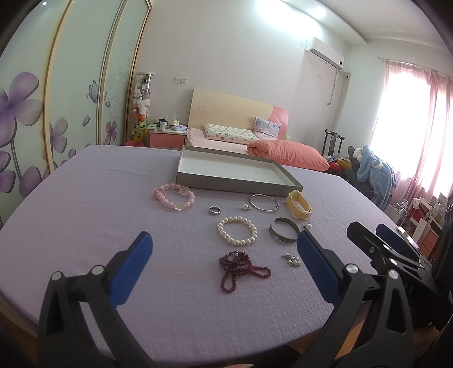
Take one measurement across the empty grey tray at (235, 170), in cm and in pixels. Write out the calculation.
Actual span ≈ 35.0 cm
Edge pixels: (177, 165), (299, 182)
Span in pixels = √((299 − 177)² + (182 − 165)²) = 123 px
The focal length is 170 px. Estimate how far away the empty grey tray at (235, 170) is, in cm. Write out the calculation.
Depth = focal length × actual span ÷ span in pixels = 170 × 35.0 ÷ 123 = 48.4 cm
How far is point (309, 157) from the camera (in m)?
1.45
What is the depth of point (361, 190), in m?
1.64
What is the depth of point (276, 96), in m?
2.35
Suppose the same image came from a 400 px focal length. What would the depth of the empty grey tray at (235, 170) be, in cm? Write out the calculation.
Depth = focal length × actual span ÷ span in pixels = 400 × 35.0 ÷ 123 = 113.8 cm
